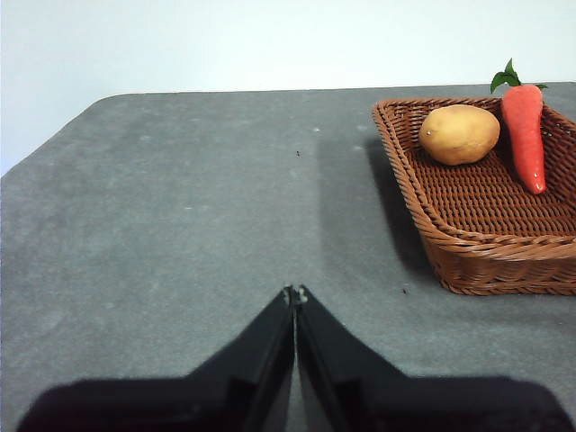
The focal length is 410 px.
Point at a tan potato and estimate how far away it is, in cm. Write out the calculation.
Pixel: (459, 134)
Edge pixels: (418, 135), (498, 135)
Apparent size = 498 - 418 = 80 px
Physical size ≈ 8.0 cm
Distance from the camera = focal length · physical size / apparent size = 410 · 8.0 / 80 = 41.0 cm
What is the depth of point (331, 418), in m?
0.08
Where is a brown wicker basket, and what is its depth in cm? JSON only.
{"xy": [497, 238], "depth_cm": 24.5}
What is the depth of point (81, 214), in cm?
39.5
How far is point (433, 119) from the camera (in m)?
0.42
